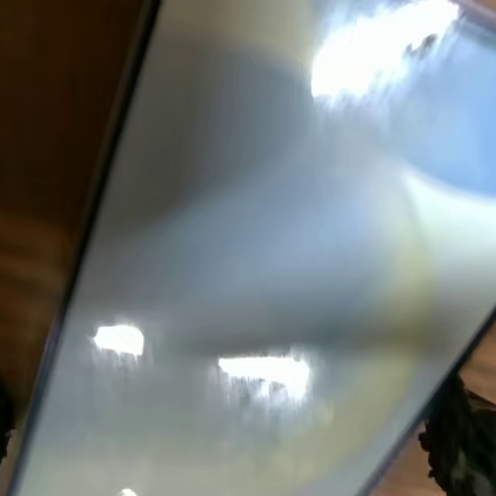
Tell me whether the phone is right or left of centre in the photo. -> Right.
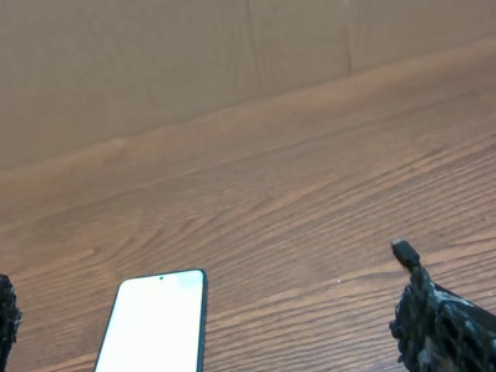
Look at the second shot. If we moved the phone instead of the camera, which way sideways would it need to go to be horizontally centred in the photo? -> Right.
